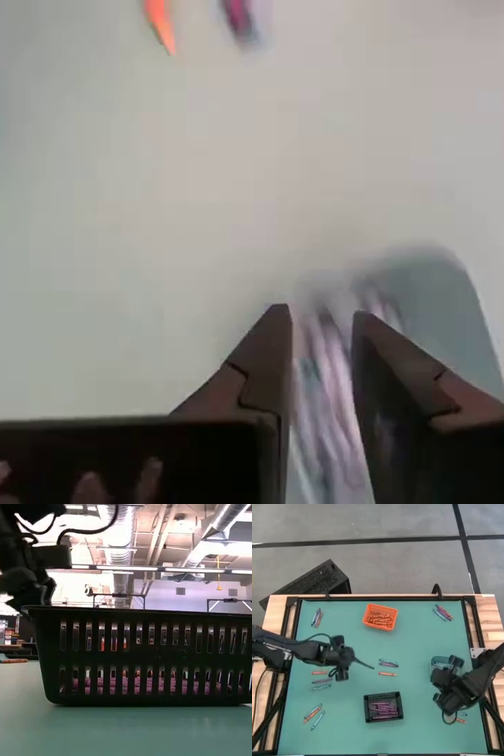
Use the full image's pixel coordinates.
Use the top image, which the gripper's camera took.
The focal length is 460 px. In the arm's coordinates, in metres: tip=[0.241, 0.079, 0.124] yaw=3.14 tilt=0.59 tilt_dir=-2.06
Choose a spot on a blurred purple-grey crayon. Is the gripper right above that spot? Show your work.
Blurred purple-grey crayon: at (320, 377)
Where the gripper would land: (230, 326)
Error right in the image ≈ 0.047 m
Error up in the image ≈ -0.026 m
Image right, in the arm's axes = (cos(yaw), sin(yaw)) = (cos(3.14), sin(3.14)) = (-1.000, 0.002)
Image up, in the arm's axes = (-sin(yaw), cos(yaw)) = (-0.002, -1.000)
Move = error right × image right + error up × image up = 0.047 × (-1.000, 0.002) + (-0.026) × (-0.002, -1.000) = (-0.047, 0.026) m
New position = tip + move = (0.241, 0.079) + (-0.047, 0.026) = (0.194, 0.105) m
Distance to move = √((-0.047)² + 0.026²) = 0.054 m
Lined up (within 0.02 m)? 0.054 ≥ 0.02, so no
